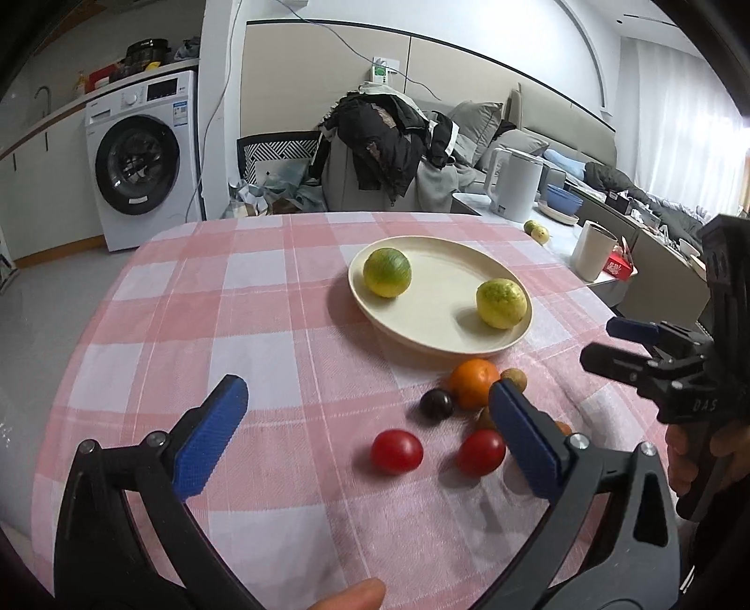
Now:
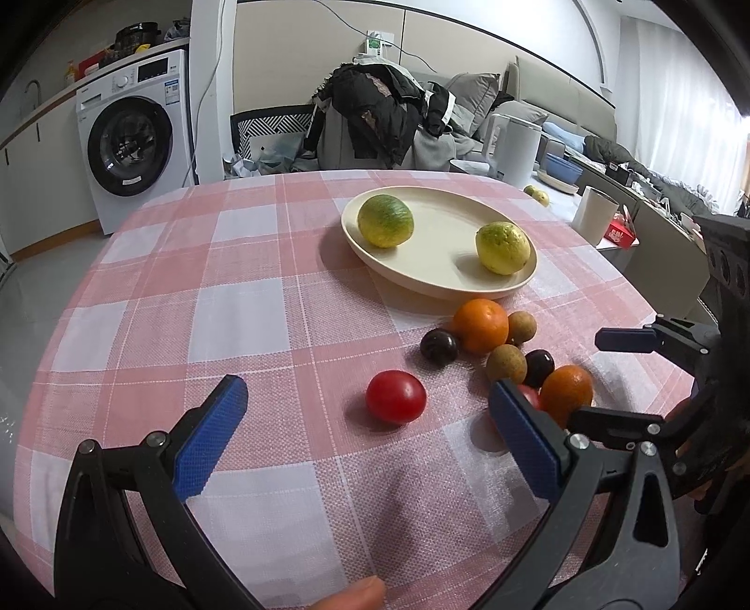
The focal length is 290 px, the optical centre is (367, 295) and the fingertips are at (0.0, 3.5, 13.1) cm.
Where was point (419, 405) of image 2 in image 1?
[417, 457]
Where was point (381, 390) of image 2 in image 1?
[384, 445]
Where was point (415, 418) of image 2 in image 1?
[413, 468]
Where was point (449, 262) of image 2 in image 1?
[449, 317]
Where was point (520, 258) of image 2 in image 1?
[516, 315]
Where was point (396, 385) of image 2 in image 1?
[397, 441]
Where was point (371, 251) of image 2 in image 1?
[375, 307]
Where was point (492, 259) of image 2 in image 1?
[490, 314]
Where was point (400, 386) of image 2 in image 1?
[400, 442]
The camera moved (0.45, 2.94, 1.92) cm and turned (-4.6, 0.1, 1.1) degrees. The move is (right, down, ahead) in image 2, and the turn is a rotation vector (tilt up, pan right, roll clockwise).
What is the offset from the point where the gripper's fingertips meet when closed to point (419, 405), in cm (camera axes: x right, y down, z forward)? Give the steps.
Same point in image 1: (417, 457)
Lens distortion: too large to triangulate
Depth ~ 14.7 cm
Right of the camera ~ 2.8 cm
Down from the camera ~ 6.0 cm
From the fingertips = (right, down, depth) - fingertips = (2.8, 6.0, 14.7) - (0.0, 3.5, 13.1) = (2.8, 2.5, 1.6) cm
If I closed now, would that point be between the fingertips? no
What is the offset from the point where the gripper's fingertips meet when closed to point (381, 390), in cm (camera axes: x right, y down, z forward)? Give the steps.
Same point in image 1: (384, 445)
Lens distortion: too large to triangulate
Depth ~ 14.9 cm
Right of the camera ~ 0.7 cm
Down from the camera ~ 5.1 cm
From the fingertips = (right, down, depth) - fingertips = (0.7, 5.1, 14.9) - (0.0, 3.5, 13.1) = (0.7, 1.6, 1.8) cm
If I closed now, would that point be between the fingertips? no
